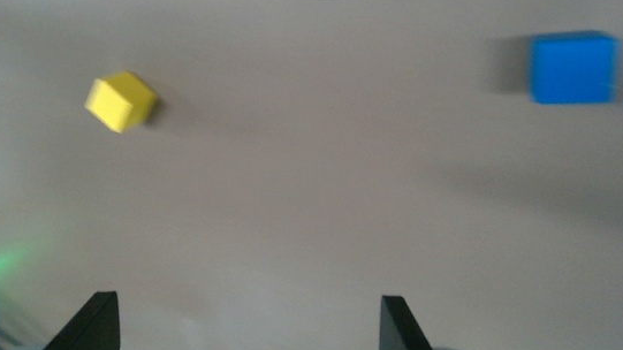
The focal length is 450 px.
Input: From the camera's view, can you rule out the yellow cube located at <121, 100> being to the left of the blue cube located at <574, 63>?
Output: No
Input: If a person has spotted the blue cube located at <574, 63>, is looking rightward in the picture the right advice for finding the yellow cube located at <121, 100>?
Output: No
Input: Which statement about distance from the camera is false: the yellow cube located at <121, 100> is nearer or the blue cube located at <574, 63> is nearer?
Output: The yellow cube is nearer
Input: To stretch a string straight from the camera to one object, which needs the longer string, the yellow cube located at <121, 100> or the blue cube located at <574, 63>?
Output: The yellow cube
